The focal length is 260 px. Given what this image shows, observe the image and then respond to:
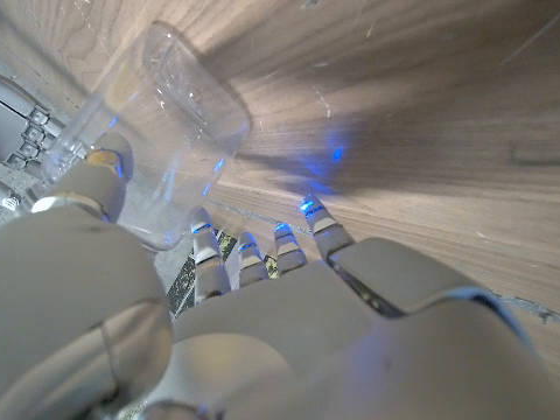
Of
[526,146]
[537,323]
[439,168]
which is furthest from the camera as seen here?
[537,323]

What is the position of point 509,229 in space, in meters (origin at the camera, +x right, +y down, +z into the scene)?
(0.108, 0.009, 0.142)

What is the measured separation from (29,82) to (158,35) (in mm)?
708

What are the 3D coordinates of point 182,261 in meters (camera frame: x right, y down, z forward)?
(-0.380, 0.185, 0.963)

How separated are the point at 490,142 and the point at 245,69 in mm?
112

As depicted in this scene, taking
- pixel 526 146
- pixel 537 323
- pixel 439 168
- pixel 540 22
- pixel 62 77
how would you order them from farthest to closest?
pixel 62 77, pixel 537 323, pixel 439 168, pixel 526 146, pixel 540 22

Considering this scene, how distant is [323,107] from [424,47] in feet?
0.167

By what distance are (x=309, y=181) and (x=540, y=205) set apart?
123 millimetres

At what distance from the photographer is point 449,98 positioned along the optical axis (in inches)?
4.01

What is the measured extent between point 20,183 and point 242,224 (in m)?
0.610

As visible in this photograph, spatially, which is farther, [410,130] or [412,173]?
[412,173]

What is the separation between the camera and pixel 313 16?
10.0 cm

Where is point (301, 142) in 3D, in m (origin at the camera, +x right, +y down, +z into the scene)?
(0.012, -0.040, 0.173)

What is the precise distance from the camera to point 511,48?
8.2 cm

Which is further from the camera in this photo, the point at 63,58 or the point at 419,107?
the point at 63,58

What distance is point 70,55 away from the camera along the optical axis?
26.7cm

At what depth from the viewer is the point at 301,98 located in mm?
139

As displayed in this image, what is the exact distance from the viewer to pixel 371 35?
0.096 m

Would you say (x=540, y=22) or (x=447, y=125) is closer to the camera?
(x=540, y=22)

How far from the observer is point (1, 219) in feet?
1.920

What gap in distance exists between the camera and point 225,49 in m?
0.137

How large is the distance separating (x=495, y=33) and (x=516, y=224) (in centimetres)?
9.1

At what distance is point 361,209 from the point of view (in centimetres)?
20.5
